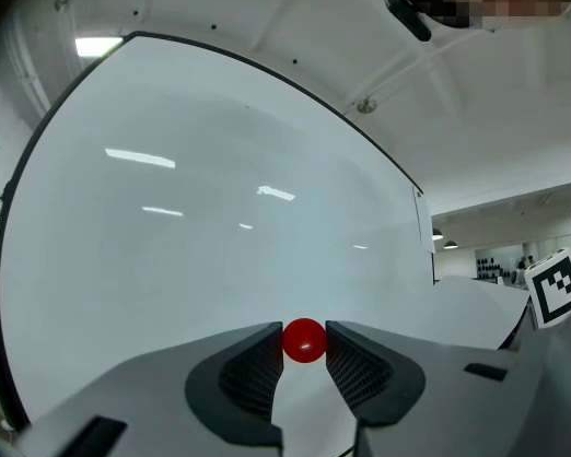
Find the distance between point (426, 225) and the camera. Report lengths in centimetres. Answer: roughly 59.0 centimetres
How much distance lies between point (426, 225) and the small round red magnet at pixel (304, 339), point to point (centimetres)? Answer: roughly 79.9 centimetres
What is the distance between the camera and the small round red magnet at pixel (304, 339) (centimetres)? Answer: roughly 9.6 centimetres
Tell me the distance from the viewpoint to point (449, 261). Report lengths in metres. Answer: roughly 4.358 metres
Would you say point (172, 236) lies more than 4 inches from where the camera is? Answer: yes
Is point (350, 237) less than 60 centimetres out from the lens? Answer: yes
